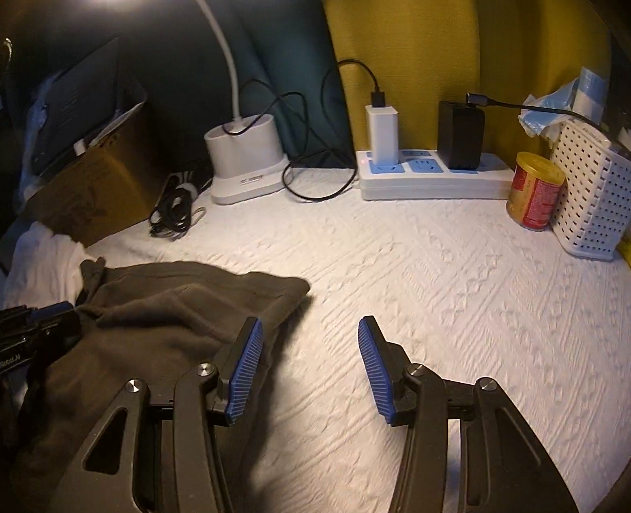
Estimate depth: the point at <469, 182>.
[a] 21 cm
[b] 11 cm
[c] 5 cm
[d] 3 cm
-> a
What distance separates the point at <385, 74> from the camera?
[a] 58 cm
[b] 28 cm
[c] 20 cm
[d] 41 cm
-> c
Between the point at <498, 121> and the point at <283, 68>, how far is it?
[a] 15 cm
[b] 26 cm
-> b
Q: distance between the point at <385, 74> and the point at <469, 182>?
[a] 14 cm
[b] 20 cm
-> a
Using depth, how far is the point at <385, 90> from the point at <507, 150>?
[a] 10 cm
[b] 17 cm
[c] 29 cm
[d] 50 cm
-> b
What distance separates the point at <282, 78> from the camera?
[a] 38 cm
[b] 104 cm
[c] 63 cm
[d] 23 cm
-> d
